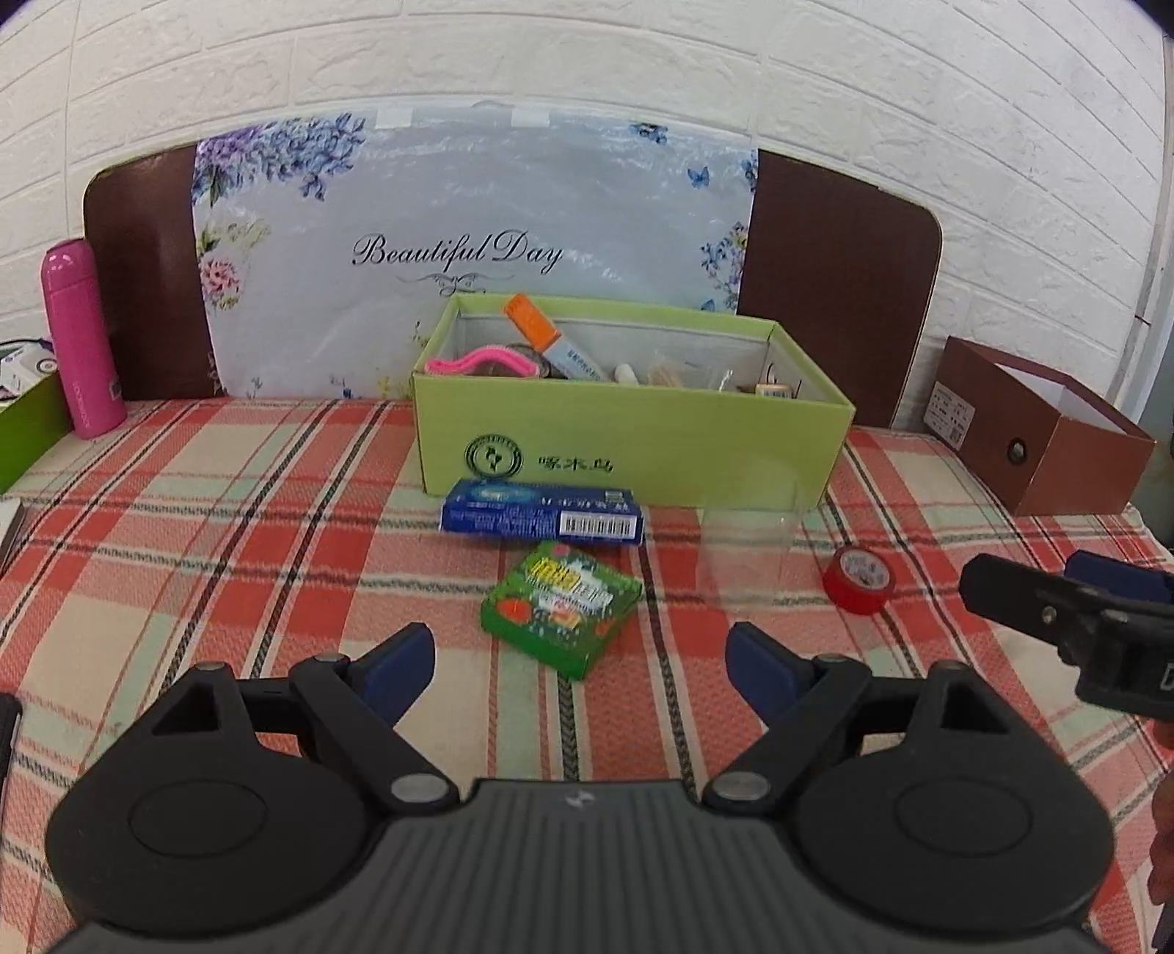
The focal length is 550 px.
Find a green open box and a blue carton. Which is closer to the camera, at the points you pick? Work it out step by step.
Green open box: at (624, 448), depth ≈ 32.7 cm
Blue carton: at (541, 512), depth ≈ 28.8 cm
Comparison: 28.8 < 32.7
Answer: blue carton
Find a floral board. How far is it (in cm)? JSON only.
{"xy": [470, 250], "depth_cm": 39.6}
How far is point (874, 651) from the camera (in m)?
0.27
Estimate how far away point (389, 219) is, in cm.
37.4
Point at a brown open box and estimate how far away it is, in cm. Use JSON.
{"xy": [1043, 426], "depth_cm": 34.6}
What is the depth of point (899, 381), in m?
0.48
